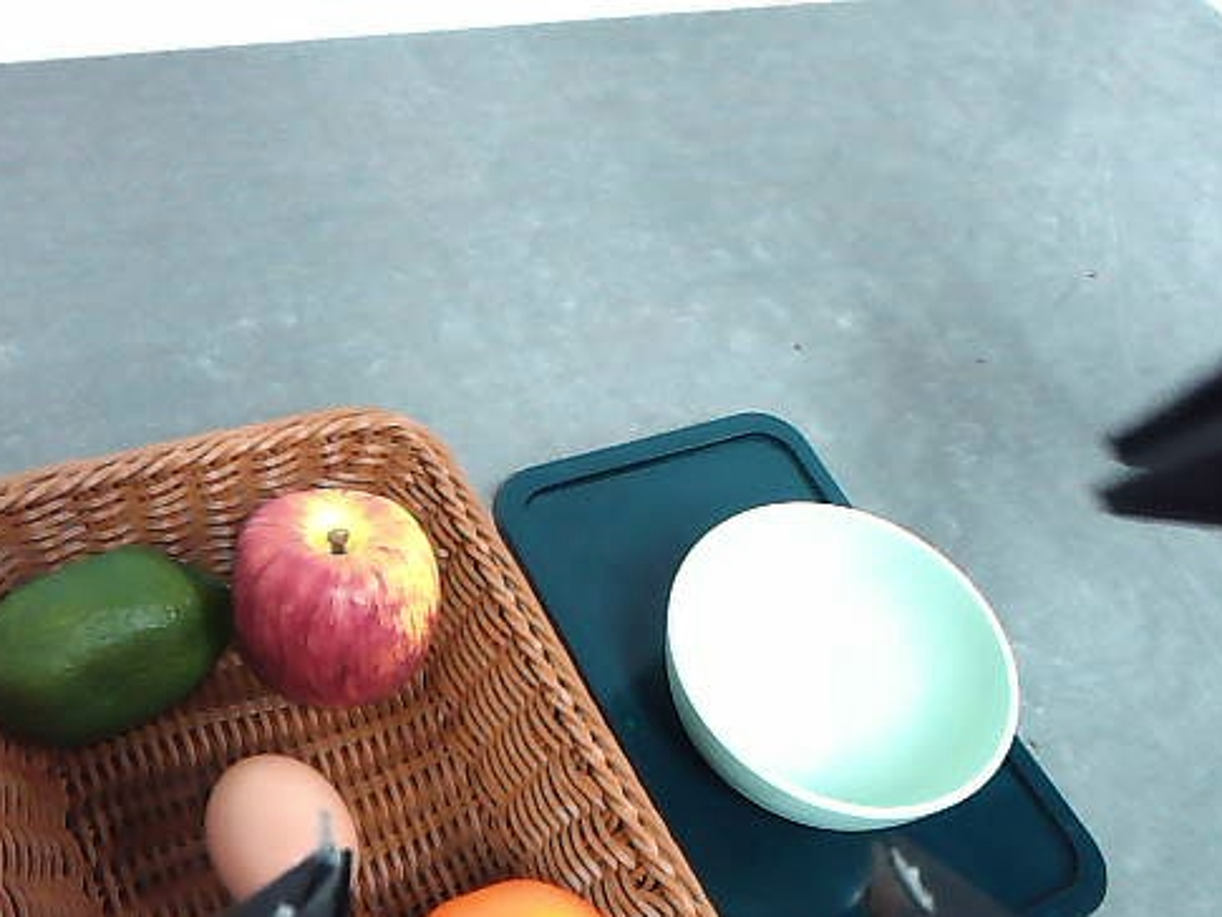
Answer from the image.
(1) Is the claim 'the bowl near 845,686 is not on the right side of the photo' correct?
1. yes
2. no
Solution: 2
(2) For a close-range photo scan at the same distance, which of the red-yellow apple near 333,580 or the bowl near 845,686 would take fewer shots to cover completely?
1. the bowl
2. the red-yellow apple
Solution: 2
